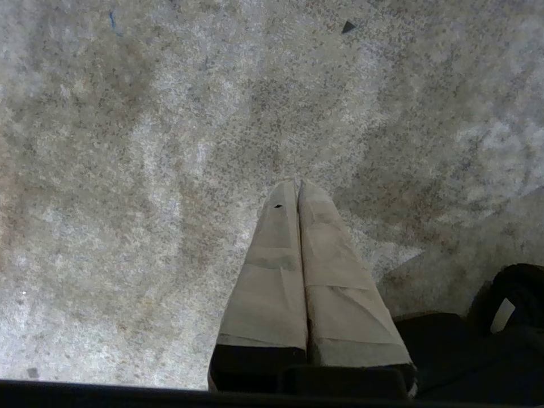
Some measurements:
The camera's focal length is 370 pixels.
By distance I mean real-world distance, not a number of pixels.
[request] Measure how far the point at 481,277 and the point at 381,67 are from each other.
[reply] 0.307 m
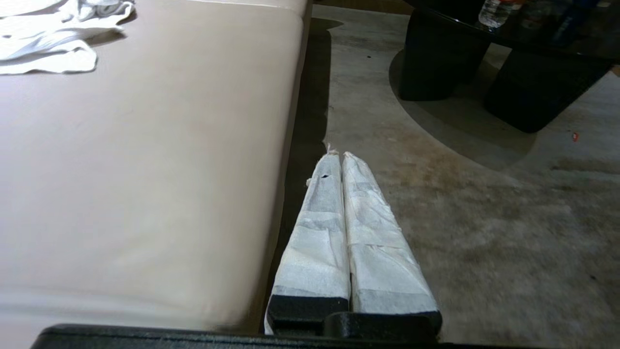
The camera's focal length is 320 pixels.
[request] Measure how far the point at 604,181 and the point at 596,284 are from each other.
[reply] 0.447 m
